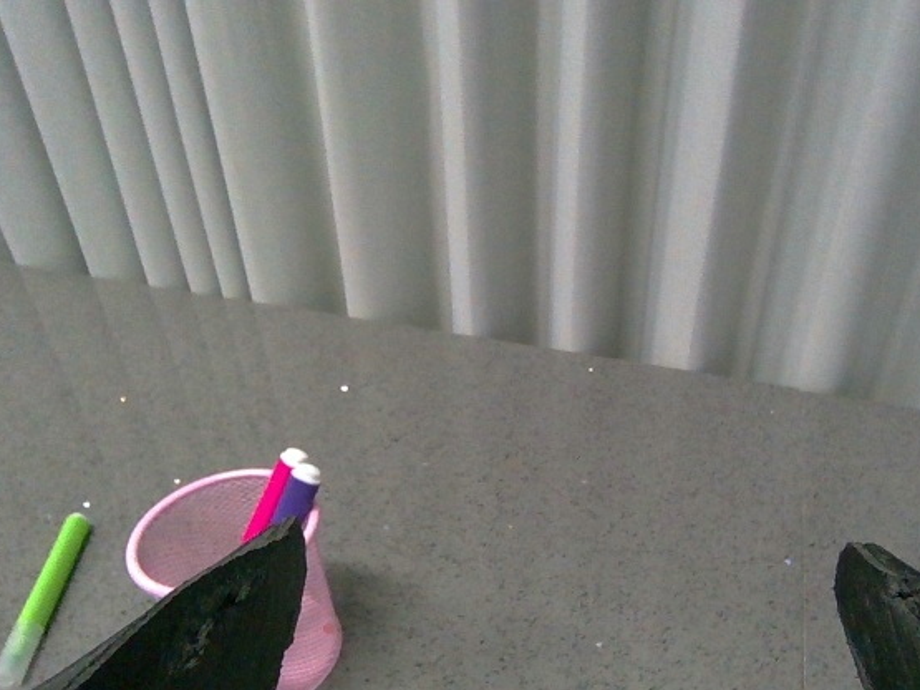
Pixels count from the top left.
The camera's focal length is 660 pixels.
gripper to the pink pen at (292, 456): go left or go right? Left
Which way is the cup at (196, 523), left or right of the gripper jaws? Left
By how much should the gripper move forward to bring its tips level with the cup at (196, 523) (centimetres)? 19.5 cm
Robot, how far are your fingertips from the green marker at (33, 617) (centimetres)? 42.2 cm
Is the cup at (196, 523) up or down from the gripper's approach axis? Down
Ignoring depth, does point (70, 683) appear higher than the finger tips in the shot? No
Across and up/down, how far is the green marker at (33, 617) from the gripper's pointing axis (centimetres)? 29.4 cm left, 23.1 cm down
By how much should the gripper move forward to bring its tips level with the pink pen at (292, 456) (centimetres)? 20.1 cm
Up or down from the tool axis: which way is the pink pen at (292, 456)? Down
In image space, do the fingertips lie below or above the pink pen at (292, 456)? Below
